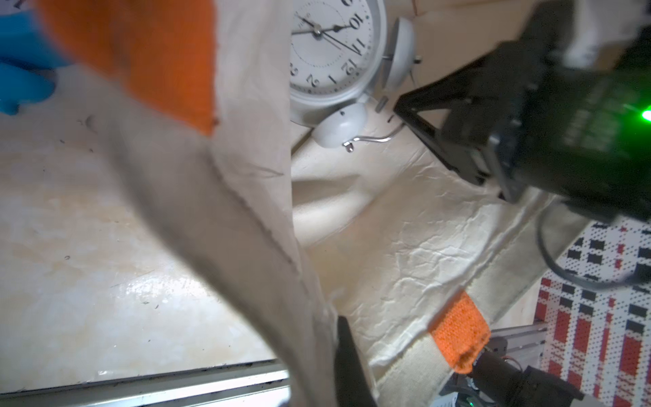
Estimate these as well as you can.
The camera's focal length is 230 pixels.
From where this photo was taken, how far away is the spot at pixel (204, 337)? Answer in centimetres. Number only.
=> 21.4
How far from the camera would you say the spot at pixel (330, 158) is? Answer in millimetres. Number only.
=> 227
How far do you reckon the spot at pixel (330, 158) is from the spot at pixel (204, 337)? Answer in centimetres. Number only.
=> 19.9
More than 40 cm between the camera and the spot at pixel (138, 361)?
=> no
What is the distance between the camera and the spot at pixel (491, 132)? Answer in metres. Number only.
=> 0.104
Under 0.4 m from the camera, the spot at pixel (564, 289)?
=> no
